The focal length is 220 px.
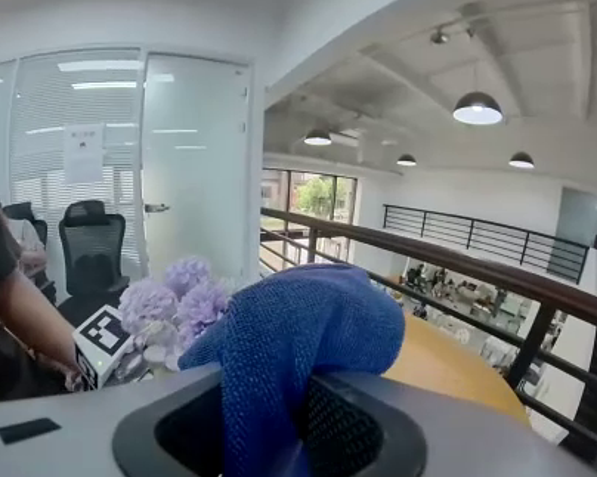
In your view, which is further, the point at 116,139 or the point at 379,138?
the point at 379,138

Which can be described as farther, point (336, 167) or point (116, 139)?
point (336, 167)

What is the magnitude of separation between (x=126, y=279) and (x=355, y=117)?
18.932ft

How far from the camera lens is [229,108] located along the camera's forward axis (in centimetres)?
182.2

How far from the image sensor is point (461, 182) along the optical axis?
5.406m

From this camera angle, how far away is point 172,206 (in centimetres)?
178.3

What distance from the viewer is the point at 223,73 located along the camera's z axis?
1714mm

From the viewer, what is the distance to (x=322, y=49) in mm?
1282

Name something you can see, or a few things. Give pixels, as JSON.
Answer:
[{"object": "flowers", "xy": [176, 304]}, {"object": "cloth", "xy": [287, 390]}]

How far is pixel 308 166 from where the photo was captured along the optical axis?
5.883 meters

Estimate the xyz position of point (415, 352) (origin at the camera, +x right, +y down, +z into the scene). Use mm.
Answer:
(355, 330, 585)

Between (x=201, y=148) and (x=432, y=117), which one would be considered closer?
(x=201, y=148)

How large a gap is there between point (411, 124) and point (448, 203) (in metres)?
2.359

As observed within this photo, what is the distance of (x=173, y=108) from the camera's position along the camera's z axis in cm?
159.4

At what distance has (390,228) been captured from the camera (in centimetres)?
747.8

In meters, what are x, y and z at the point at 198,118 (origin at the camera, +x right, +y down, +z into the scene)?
(-0.847, -1.063, 1.720)

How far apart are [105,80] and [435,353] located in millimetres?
2597

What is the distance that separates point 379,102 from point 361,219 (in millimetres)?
3732
